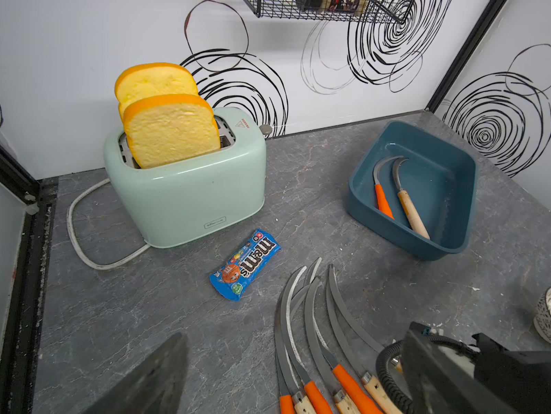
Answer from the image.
Point (298, 317) sits 37 centimeters from the camera.
Between point (369, 52) and point (62, 249), the lens is nearest to point (62, 249).
As far as I can tell, point (356, 374) is 33 centimeters from the camera.
The distance from the camera to point (526, 165) is 63 centimeters.
Point (277, 311) and point (356, 374) are 15 centimeters apart.
